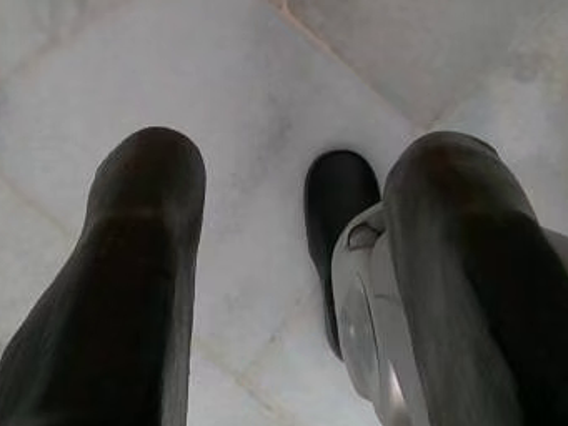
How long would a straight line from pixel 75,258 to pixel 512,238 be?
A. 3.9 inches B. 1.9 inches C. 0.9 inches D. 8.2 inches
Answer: B
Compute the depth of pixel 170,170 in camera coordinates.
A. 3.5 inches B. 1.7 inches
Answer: A
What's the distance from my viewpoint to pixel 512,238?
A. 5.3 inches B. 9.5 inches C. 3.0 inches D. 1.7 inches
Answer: C
